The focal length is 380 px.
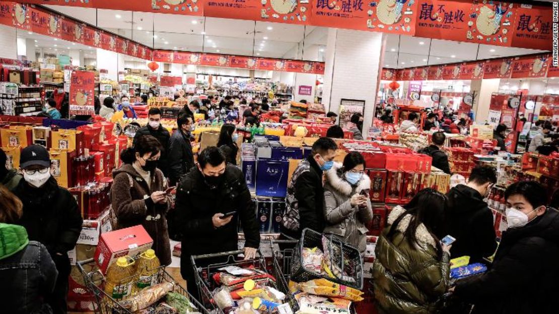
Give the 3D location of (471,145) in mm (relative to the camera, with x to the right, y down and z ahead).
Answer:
(4614, -267, 9094)

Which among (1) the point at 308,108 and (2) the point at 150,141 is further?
(1) the point at 308,108

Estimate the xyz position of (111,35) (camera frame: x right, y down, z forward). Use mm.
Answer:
(-5982, -4341, 13453)

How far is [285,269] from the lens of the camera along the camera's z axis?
2930mm

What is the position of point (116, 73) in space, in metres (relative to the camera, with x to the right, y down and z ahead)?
(-8.45, -4.31, 19.59)

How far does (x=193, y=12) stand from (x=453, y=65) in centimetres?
1337

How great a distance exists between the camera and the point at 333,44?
10094mm

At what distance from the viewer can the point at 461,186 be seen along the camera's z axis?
343 cm

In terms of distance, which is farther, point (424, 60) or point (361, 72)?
point (424, 60)

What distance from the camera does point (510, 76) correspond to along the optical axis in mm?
12000

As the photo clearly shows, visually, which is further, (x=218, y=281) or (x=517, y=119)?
(x=517, y=119)

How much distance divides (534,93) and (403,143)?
2698 cm

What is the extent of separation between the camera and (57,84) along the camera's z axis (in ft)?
50.2

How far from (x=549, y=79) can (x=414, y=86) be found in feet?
32.4

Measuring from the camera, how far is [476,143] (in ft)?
30.0

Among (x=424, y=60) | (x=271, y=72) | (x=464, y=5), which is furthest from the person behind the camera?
(x=271, y=72)

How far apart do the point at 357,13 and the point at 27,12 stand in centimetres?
773

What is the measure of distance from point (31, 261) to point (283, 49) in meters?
23.7

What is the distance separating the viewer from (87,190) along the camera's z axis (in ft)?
13.2

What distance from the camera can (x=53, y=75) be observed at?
53.4 feet

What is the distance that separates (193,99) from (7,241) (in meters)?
14.4

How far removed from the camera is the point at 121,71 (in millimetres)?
20703

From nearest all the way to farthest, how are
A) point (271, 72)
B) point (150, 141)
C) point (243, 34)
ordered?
point (150, 141) < point (243, 34) < point (271, 72)
